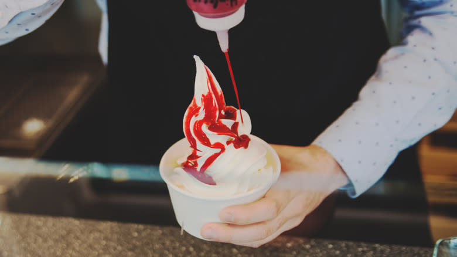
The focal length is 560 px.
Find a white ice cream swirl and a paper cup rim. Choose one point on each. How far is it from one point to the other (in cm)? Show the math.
White ice cream swirl: pixel (219, 145), depth ≈ 46.1 cm
Paper cup rim: pixel (223, 198), depth ≈ 42.5 cm
Offset across the image ≈ 3.9 cm
Depth offset = 46.1 - 42.5 = 3.6 cm
Straight-line distance = sqrt(offset across the image^2 + depth offset^2) = sqrt(3.9^2 + 3.6^2) = 5.3 cm
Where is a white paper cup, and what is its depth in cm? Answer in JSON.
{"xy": [207, 205], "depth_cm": 43.2}
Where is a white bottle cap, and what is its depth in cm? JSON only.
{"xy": [221, 25], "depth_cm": 38.3}
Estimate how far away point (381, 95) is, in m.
0.53
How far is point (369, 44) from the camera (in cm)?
61.9
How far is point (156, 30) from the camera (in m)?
0.58
